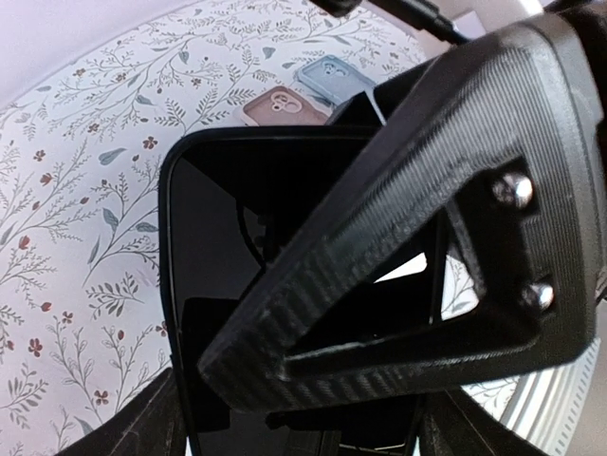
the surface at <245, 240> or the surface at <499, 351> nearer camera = surface at <499, 351>
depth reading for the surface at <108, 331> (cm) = 22.9
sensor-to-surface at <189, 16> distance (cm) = 42.9
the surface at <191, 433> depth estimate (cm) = 8.3
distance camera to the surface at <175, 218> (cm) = 7.9
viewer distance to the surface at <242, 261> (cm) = 8.3
